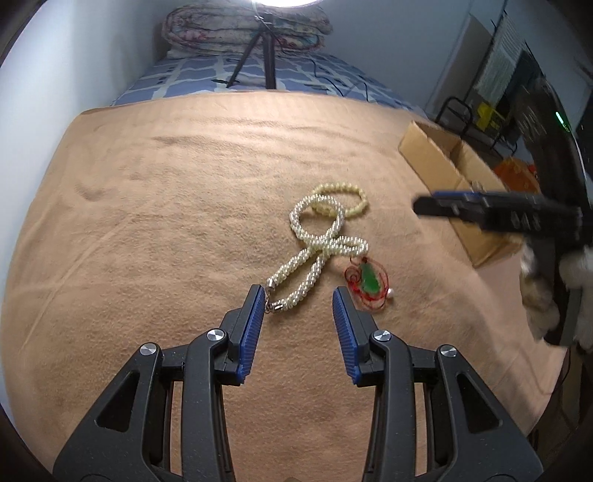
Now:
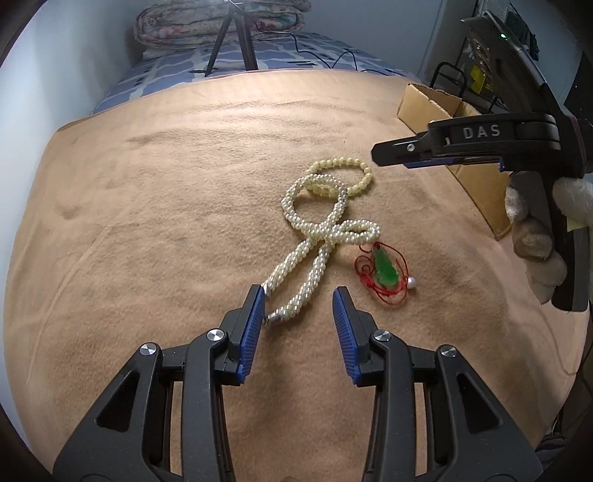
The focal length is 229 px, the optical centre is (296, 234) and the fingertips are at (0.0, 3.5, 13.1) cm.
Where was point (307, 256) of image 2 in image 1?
[307, 262]
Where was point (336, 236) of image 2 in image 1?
[332, 248]
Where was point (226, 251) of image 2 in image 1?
[240, 249]
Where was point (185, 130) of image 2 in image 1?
[208, 139]
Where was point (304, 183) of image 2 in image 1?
[310, 203]
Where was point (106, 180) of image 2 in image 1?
[131, 171]
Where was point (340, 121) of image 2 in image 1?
[346, 150]
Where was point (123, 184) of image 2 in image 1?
[148, 178]
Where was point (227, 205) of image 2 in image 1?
[244, 212]
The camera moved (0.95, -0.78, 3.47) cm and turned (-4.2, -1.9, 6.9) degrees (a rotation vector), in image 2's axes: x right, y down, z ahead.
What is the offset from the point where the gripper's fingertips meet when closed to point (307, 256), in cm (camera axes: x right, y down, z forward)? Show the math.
In image 1: (307, 262)
Lens distortion: small
Corrected for the turn = (307, 262) rotated by (4.2, 1.9, -6.9) degrees = (317, 243)
Parallax in y = 243 - 256 = -13 px
Pixels from centre = 243 - 234 = 9 px
Depth = (focal length * move down - pixels from centre * move ahead) / parallax = (229 * (-0.78) - 9 * 3.47) / (-13) = (-178.62 - 31.23) / (-13) = -209.85 / (-13) = 16.1 cm
Right of the camera = (x - centre x) * depth / focal length = (307 - 296) * 16.1 / 229 = 0.8 cm
Down from the camera = (y - centre y) * depth / focal length = (256 - 234) * 16.1 / 229 = 1.5 cm
Offset = (right, down, depth) - fingertips = (0.8, 1.5, 16.1) - (0.0, 3.5, 13.1) = (0.8, -2.0, 3.0) cm
Between the fingers? no
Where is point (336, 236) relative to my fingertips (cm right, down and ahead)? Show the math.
In image 1: (332, 248)
Lens distortion: small
Corrected for the turn = (332, 248) rotated by (4.2, 1.9, -6.9) degrees = (340, 226)
Parallax in y = 226 - 236 = -10 px
Pixels from centre = 226 - 234 = -8 px
Depth = (focal length * move down - pixels from centre * move ahead) / parallax = (229 * (-0.78) - (-8) * 3.47) / (-10) = (-178.62 - (-27.76)) / (-10) = -150.86 / (-10) = 15.1 cm
Right of the camera = (x - centre x) * depth / focal length = (336 - 296) * 15.1 / 229 = 2.6 cm
Down from the camera = (y - centre y) * depth / focal length = (236 - 234) * 15.1 / 229 = 0.1 cm
Offset = (right, down, depth) - fingertips = (2.6, 0.1, 15.1) - (0.0, 3.5, 13.1) = (2.6, -3.4, 2.0) cm
Between the fingers? no
